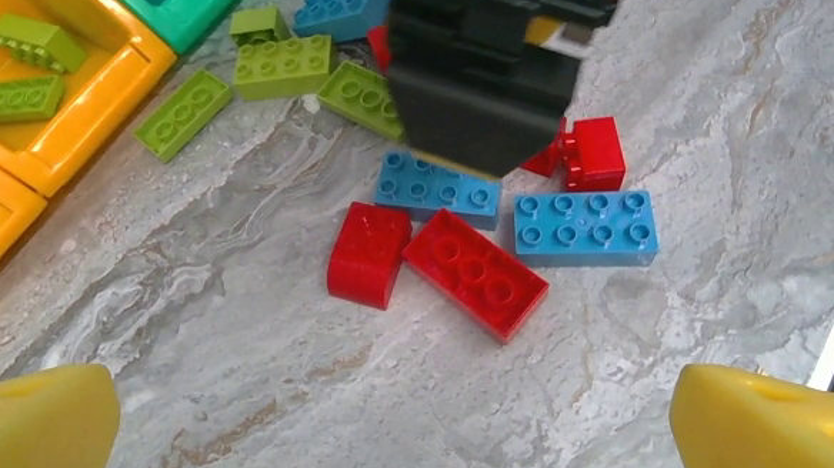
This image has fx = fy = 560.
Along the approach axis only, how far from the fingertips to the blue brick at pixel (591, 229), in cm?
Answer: 16.0
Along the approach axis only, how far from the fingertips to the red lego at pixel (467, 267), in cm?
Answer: 15.3
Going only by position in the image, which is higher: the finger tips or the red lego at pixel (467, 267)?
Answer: the red lego at pixel (467, 267)
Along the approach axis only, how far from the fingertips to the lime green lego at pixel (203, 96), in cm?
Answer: 29.2
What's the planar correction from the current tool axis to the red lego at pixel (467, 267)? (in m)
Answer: 0.036 right and 0.076 down
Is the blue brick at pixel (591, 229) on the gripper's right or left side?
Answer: right
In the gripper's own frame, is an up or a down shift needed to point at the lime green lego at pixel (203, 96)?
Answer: down
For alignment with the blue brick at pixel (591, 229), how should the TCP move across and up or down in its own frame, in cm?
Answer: 9.4 right and 5.9 down
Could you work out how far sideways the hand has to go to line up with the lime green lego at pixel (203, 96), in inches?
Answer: 4.9 left
